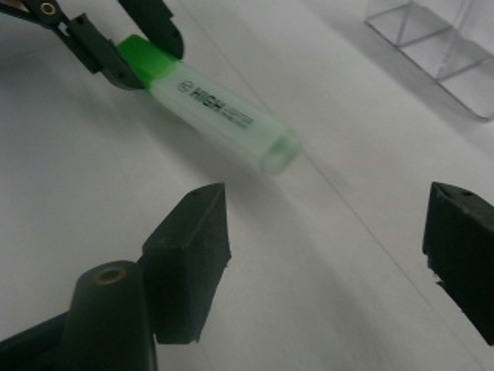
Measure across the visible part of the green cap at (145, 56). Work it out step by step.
Actual size ≈ 1.7 cm
Edge pixels: (132, 67), (158, 47)
Apparent size = sqrt((158 - 132)^2 + (67 - 47)^2) = 33 px
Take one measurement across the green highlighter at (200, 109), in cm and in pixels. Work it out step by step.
Actual size ≈ 2.2 cm
Edge pixels: (192, 124), (216, 84)
Apparent size = sqrt((216 - 192)^2 + (124 - 84)^2) = 47 px
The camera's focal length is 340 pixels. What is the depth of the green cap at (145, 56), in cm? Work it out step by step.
Distance = focal length * actual size / apparent size = 340 * 1.7 / 33 = 17.5 cm
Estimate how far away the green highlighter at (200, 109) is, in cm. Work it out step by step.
Distance = focal length * actual size / apparent size = 340 * 2.2 / 47 = 15.9 cm
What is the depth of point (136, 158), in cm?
19.1
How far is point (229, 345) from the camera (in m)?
0.141
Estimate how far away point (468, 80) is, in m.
0.216
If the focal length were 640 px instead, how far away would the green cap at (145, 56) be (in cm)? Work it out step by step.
Distance = focal length * actual size / apparent size = 640 * 1.7 / 33 = 33.0 cm
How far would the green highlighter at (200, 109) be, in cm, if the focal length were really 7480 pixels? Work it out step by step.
Distance = focal length * actual size / apparent size = 7480 * 2.2 / 47 = 350.1 cm
